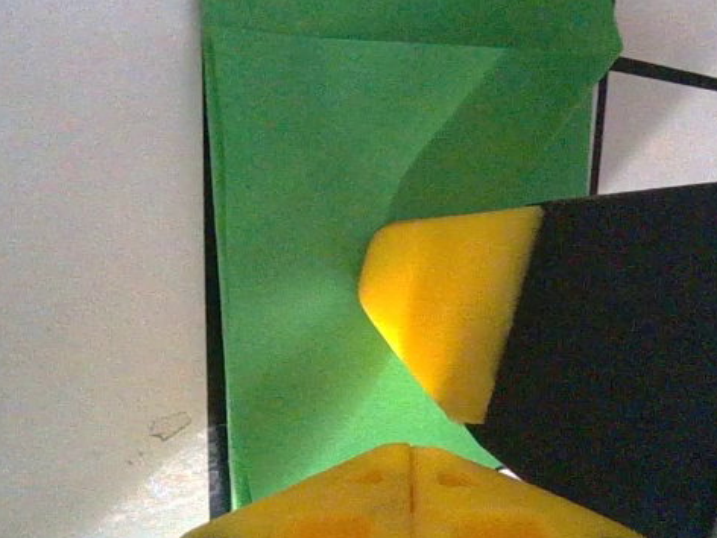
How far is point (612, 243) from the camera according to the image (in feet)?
0.256

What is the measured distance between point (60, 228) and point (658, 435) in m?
0.086

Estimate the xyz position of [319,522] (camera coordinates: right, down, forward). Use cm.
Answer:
(-0.5, 3.0, 7.2)

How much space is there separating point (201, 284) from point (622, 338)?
2.53 inches

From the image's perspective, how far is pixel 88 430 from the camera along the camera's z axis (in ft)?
0.308

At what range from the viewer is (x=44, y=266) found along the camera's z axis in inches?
3.40

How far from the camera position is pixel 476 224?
3.51 inches

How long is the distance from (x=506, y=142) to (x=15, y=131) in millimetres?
93

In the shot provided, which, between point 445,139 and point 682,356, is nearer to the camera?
point 682,356

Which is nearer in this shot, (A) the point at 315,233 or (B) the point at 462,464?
(B) the point at 462,464

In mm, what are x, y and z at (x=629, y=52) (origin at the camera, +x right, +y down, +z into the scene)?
(70, -56, 150)

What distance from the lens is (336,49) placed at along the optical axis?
0.105m

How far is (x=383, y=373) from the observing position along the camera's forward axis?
0.404 ft

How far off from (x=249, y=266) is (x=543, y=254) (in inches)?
1.93

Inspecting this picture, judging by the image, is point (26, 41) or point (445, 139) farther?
point (445, 139)

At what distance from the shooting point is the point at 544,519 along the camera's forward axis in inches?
2.67

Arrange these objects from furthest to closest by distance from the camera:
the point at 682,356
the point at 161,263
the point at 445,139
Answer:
the point at 445,139 > the point at 161,263 > the point at 682,356

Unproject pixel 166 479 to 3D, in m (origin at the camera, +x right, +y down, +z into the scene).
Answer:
(-0.032, 0.035, 0.102)

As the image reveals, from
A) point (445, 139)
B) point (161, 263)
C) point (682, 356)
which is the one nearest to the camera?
point (682, 356)

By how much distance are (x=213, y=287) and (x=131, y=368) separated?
0.69 inches

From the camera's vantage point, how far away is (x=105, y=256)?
9.1cm

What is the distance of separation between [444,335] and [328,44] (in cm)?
5.4

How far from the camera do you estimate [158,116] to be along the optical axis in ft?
0.299
